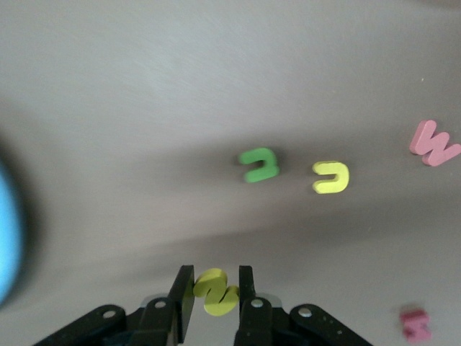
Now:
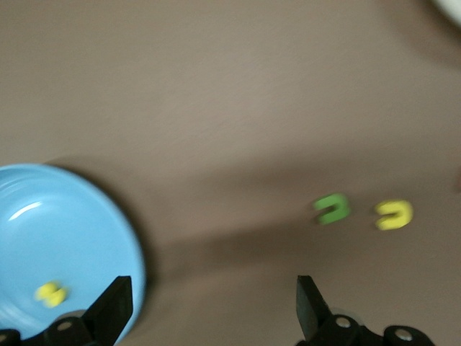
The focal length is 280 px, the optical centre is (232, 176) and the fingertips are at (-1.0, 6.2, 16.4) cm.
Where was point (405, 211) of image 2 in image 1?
[345, 172]
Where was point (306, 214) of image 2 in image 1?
[229, 169]
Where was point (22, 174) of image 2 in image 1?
out of view
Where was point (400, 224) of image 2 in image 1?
[339, 188]
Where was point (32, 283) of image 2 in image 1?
out of view
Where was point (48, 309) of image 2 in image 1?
out of view
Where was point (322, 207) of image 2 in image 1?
[249, 161]
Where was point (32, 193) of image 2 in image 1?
out of view
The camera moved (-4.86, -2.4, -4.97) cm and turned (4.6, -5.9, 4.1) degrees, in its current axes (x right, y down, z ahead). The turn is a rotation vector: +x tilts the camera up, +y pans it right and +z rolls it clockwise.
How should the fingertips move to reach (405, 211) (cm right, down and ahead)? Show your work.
Match in image 1: (345, 172)
Lens distortion: small
Corrected for the turn = (345, 172) rotated by (-4.6, 5.9, -4.1) degrees = (380, 185)
Shift in y = 185 - 211 = -26 px
Pixels from centre = 185 - 176 = 9 px
Depth = (focal length × move down - pixels from centre × move ahead) / shift = (280 × (-2.4) - 9 × (-4.97)) / (-26) = (-672 - (-44.73)) / (-26) = -627.27 / (-26) = 24.1 cm
Right of the camera = (x - centre x) × depth / focal length = (405 - 232) × 24.1 / 280 = 14.9 cm
Down from the camera = (y - centre y) × depth / focal length = (211 - 176) × 24.1 / 280 = 3.0 cm
Offset = (right, down, depth) - fingertips = (14.9, 3.0, 24.1) - (-1.0, 6.2, 16.4) = (15.9, -3.2, 7.7) cm
Between the fingers? no
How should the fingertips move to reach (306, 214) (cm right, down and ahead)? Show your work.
Match in image 1: (229, 169)
Lens distortion: small
Corrected for the turn = (229, 169) rotated by (-4.6, 5.9, -4.1) degrees = (258, 191)
Shift in x = 258 - 306 = -48 px
Pixels from centre = 258 - 232 = 26 px
Depth = (focal length × move right - pixels from centre × move ahead) / shift = (280 × (-4.86) - 26 × (-4.97)) / (-48) = (-1360.8 - (-129.22)) / (-48) = -1231.58 / (-48) = 25.7 cm
Right of the camera = (x - centre x) × depth / focal length = (306 - 232) × 25.7 / 280 = 6.8 cm
Down from the camera = (y - centre y) × depth / focal length = (214 - 176) × 25.7 / 280 = 3.5 cm
Offset = (right, down, depth) - fingertips = (6.8, 3.5, 25.7) - (-1.0, 6.2, 16.4) = (7.8, -2.7, 9.3) cm
Between the fingers? no
